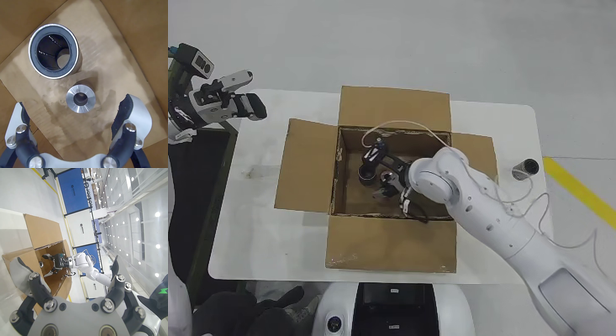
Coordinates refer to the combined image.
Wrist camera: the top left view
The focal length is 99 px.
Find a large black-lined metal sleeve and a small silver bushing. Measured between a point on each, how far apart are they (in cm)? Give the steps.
Large black-lined metal sleeve: at (54, 51), depth: about 13.8 cm
Small silver bushing: at (80, 99), depth: about 13.0 cm
Offset across the image: about 7.7 cm
Depth offset = 13.8 - 13.0 = 0.8 cm
Straight-line distance = sqrt(offset across the image^2 + depth offset^2) = sqrt(7.7^2 + 0.8^2) = 7.7 cm
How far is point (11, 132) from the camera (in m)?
0.082
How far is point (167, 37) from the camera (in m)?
0.073
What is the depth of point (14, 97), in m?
0.190
